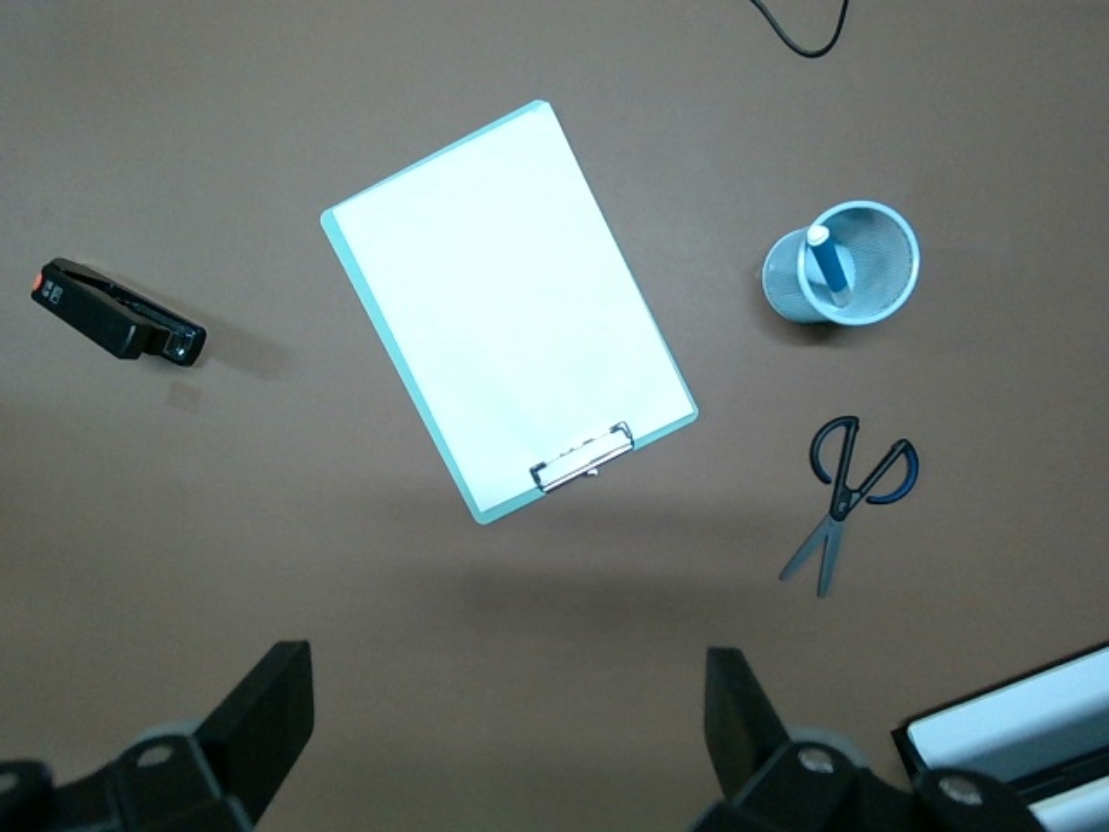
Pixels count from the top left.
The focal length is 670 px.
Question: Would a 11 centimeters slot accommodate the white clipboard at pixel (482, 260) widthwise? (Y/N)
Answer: N

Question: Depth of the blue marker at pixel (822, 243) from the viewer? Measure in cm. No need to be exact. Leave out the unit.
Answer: 49

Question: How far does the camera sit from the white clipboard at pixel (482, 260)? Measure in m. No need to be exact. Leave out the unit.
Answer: 0.59

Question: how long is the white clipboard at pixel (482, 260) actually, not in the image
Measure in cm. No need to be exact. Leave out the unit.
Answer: 31

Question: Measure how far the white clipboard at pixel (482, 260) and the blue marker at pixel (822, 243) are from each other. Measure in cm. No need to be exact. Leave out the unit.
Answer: 28

